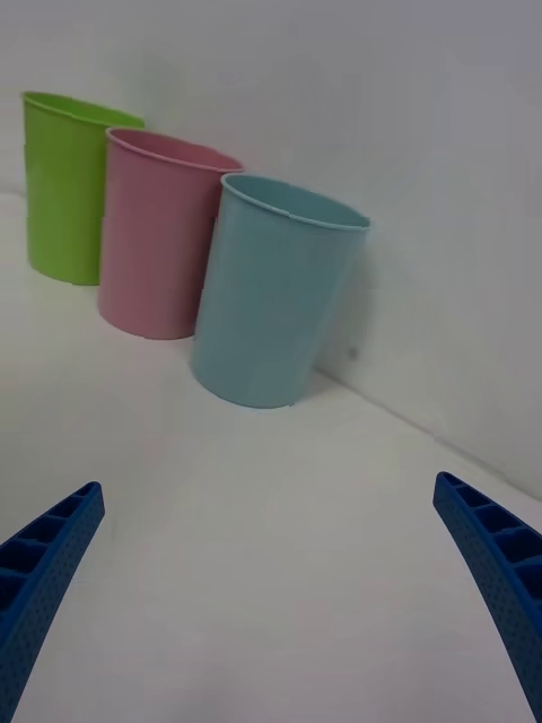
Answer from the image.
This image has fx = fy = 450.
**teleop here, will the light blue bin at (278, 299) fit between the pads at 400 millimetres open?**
Yes.

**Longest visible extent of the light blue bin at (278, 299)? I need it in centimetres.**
Around 26.3 centimetres.

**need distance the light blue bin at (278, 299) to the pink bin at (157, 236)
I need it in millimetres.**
Around 168 millimetres.

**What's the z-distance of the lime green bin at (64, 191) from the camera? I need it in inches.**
Around 22.7 inches.

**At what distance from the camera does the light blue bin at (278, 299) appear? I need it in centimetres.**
Around 43.6 centimetres.

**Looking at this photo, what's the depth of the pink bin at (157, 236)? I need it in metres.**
Around 0.498 metres.

